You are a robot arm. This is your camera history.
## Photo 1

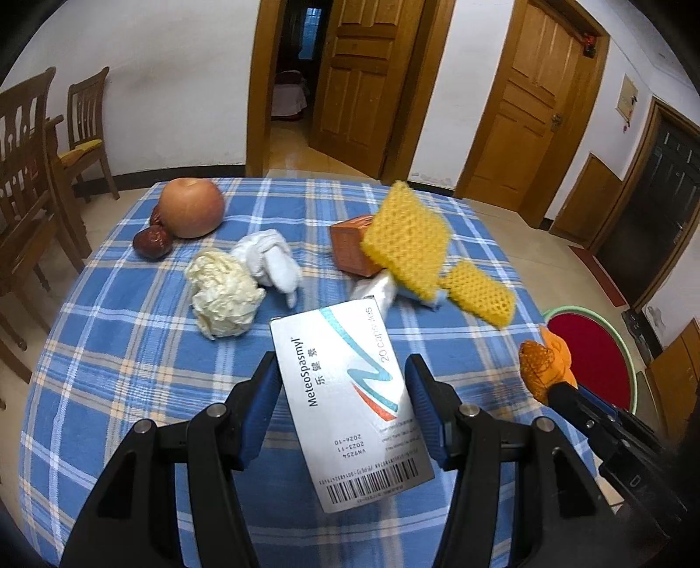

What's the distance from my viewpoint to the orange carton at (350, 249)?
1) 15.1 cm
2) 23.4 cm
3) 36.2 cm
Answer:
2)
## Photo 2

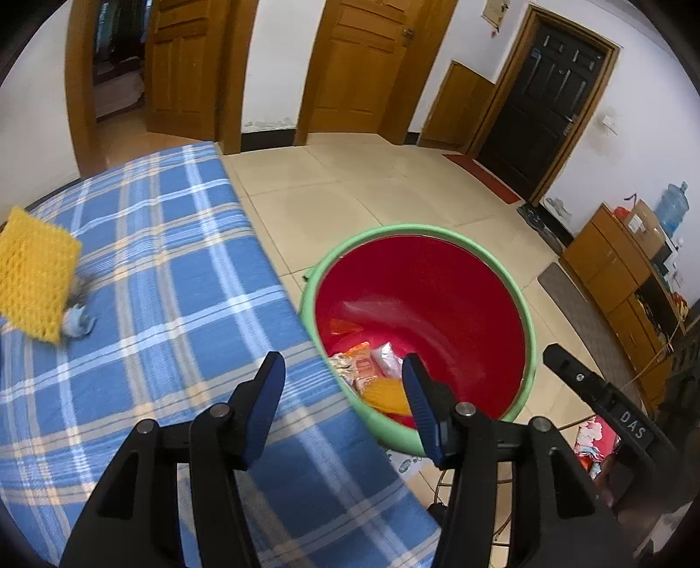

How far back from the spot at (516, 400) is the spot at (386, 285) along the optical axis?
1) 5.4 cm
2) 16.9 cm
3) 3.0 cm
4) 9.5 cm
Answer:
2)
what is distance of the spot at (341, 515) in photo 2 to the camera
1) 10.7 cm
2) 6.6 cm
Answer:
1)
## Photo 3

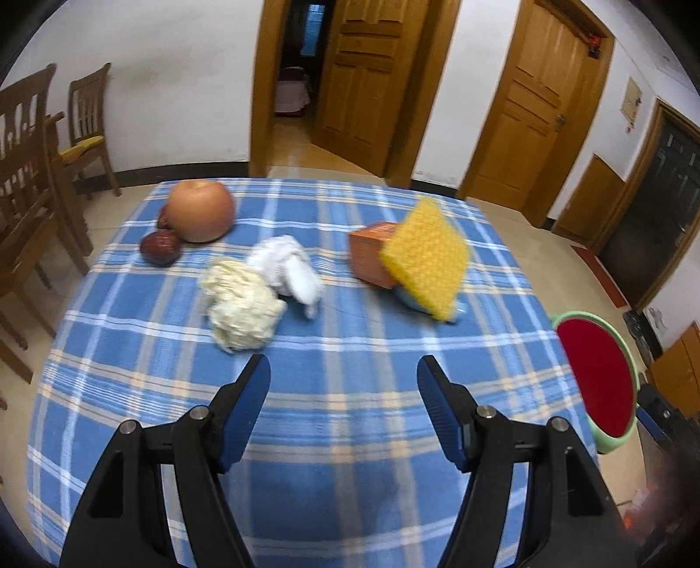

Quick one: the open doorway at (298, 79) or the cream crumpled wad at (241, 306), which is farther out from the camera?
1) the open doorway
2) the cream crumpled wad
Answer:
1)
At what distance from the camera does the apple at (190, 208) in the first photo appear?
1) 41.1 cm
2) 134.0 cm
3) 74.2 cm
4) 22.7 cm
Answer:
4)
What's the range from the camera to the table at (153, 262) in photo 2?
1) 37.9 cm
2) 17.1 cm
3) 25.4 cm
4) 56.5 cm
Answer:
2)
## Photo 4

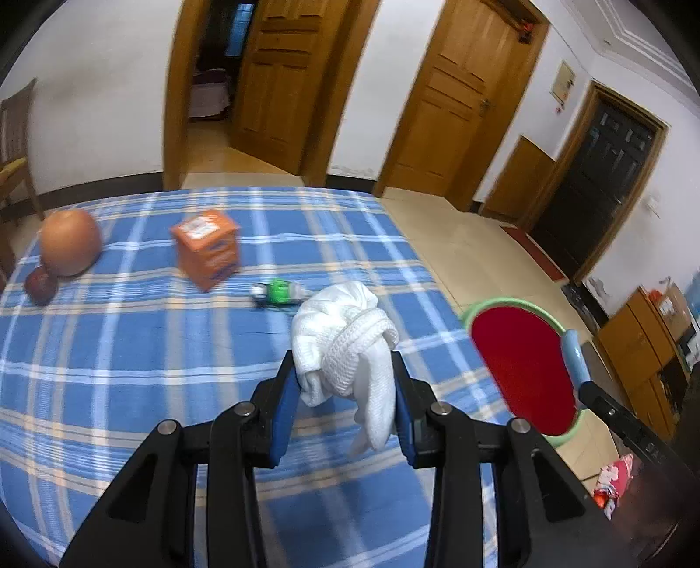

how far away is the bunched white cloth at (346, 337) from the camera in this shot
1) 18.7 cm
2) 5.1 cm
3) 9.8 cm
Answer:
3)
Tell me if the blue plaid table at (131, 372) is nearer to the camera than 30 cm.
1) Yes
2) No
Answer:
1)
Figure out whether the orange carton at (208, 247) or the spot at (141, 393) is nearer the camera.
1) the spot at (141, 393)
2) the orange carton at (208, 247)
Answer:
1)
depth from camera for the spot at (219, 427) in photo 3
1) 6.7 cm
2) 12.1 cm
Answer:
1)
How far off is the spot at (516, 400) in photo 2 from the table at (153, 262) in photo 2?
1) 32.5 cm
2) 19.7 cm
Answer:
1)
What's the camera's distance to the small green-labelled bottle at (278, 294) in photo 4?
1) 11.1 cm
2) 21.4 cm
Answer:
2)
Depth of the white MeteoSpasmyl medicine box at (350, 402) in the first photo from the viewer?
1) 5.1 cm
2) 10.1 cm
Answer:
2)
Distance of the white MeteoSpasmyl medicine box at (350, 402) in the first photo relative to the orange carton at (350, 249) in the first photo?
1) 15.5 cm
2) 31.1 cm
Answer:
1)
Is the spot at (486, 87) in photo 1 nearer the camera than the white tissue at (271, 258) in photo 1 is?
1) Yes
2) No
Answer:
2)
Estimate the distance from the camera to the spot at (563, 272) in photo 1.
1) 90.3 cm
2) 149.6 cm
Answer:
2)
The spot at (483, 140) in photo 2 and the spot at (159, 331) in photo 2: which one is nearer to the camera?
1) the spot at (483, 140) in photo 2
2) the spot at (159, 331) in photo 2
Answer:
2)
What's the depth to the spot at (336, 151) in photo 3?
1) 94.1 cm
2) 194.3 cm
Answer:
2)
